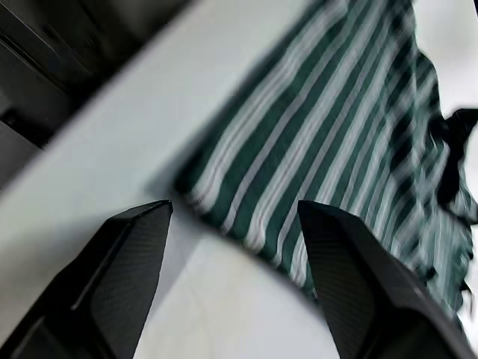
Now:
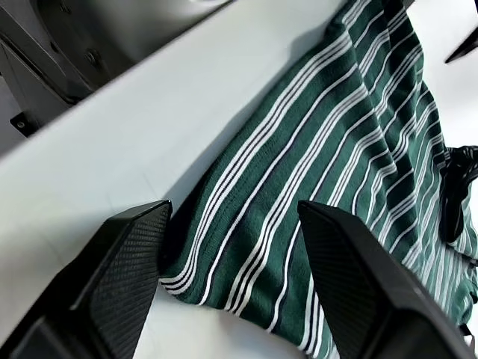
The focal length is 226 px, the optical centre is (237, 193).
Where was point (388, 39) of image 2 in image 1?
[386, 9]
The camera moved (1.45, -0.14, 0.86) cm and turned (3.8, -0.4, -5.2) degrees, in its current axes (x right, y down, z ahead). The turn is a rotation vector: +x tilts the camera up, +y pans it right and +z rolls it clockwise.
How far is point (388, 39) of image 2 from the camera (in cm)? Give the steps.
In image 1: (386, 9)
Lens distortion: small
Corrected for the turn = (386, 9) rotated by (-3.8, 0.4, 5.2) degrees = (396, 45)
Parallax in x = 396 - 388 = 8 px, too small to triangulate
Estimated depth: about 19.9 cm
